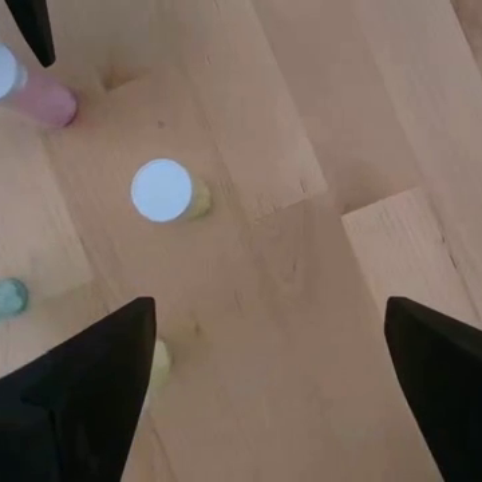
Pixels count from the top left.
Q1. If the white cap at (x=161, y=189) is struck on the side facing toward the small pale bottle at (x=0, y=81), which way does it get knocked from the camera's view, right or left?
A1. Right

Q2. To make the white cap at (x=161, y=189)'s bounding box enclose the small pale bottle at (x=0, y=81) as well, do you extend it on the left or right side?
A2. Left

